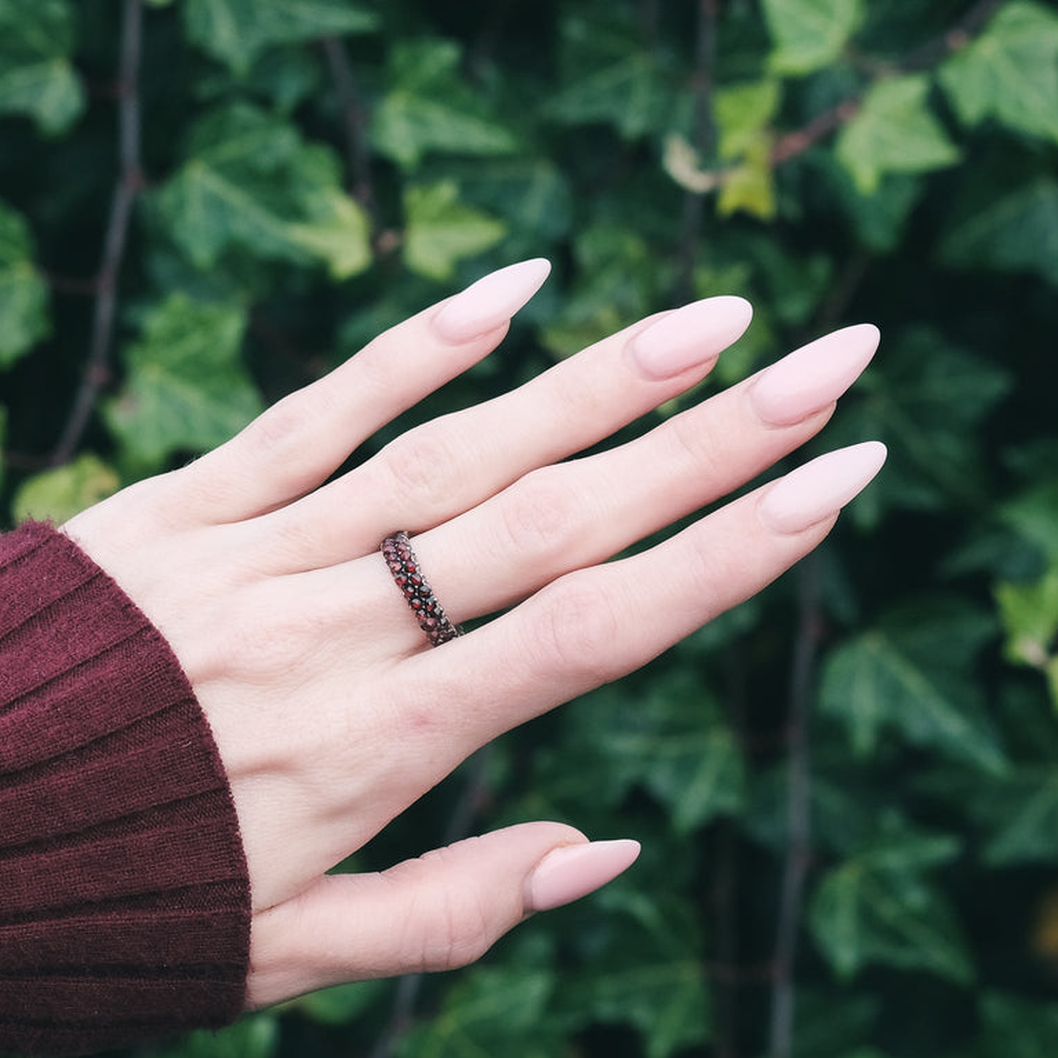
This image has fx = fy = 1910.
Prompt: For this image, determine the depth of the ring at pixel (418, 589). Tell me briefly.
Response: About 31.6 cm from the camera.

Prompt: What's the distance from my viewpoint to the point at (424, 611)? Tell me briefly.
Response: Looks like 31.6 cm.

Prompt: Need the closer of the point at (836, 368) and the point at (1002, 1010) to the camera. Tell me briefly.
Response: Pretty sure it's the point at (836, 368).

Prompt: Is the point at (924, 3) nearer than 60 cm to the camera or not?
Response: yep

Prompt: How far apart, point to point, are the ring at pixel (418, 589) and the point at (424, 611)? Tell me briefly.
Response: That's roughly 0.4 cm.

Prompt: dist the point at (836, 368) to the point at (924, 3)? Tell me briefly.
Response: The distance is about 11.5 cm.

